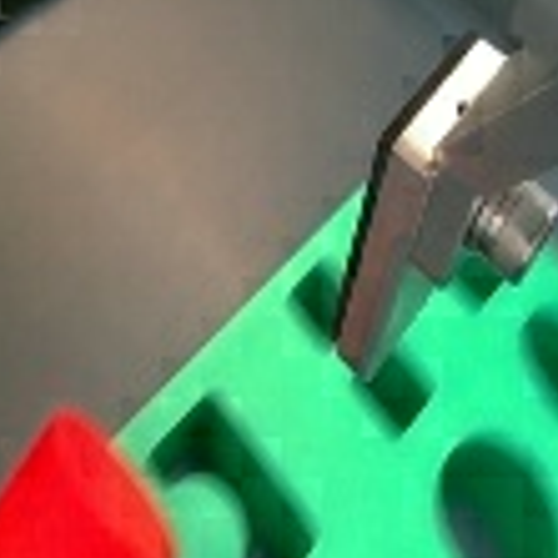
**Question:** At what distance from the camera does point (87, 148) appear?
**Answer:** about 16.5 inches

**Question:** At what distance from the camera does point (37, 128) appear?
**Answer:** about 16.4 inches

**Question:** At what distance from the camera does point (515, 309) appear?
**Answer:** about 15.2 inches

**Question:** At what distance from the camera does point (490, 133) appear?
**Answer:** about 4.1 inches

